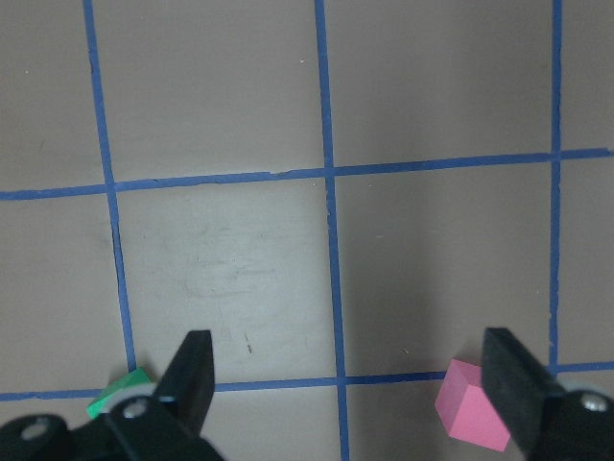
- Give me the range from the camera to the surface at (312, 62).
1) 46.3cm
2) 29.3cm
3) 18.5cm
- 1)
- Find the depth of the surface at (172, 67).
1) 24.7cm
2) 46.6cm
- 2)
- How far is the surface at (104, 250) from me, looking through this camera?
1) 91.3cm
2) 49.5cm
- 2)
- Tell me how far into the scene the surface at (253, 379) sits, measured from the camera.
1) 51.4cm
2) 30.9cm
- 1)
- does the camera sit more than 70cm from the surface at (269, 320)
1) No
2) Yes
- 1)
